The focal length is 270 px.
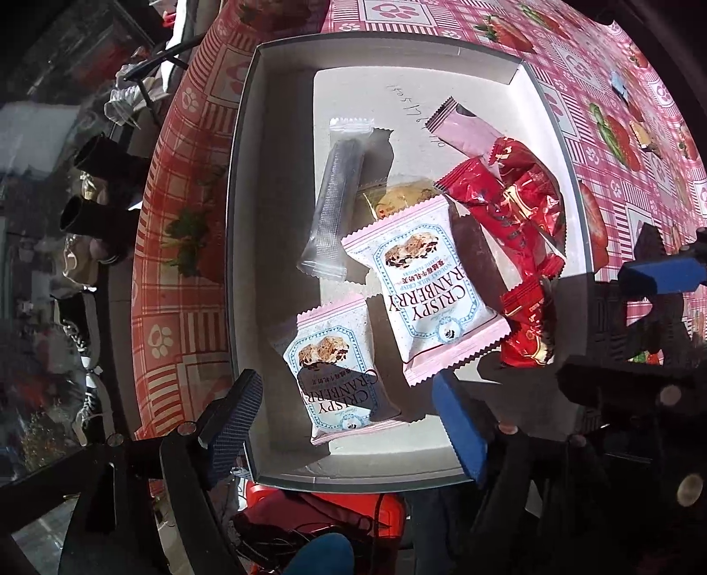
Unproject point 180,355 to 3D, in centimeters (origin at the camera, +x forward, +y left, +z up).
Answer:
(13.1, 9.4, -3.1)

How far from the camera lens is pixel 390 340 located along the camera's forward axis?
0.150 m

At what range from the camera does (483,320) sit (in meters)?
0.113

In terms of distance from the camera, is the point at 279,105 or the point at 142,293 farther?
the point at 279,105

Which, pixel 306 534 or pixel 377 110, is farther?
pixel 306 534

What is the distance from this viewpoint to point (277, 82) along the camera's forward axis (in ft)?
0.496

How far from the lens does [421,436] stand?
5.92 inches

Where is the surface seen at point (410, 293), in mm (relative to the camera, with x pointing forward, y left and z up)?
(118, -28, 3)

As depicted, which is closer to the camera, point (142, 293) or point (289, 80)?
point (142, 293)

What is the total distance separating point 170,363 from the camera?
4.87 inches

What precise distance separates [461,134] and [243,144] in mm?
134

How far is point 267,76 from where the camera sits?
0.145m

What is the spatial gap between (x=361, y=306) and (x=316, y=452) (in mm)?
98

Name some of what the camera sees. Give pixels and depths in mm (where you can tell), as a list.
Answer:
- cranberry crisp packet (338, 369): 133 mm
- white box (246, 185): 137 mm
- clear tube packet (333, 207)

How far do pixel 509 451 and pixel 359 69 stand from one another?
0.237 metres

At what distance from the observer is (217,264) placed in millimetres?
153

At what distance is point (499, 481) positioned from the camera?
0.049 m

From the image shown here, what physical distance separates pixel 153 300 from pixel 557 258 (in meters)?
0.235
